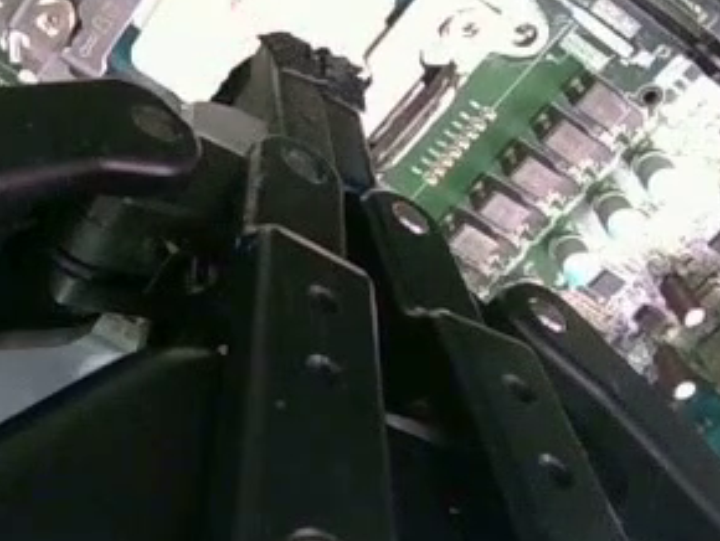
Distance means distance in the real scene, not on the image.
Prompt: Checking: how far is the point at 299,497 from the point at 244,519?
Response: 0.5 centimeters

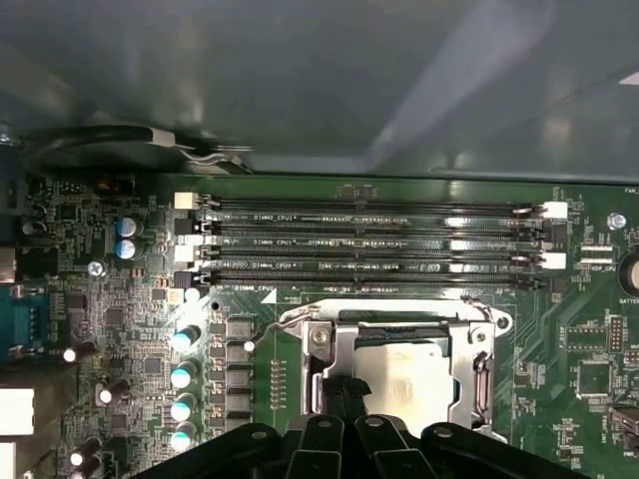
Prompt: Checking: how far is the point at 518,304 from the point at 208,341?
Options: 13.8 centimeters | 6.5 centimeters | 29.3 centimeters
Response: 13.8 centimeters

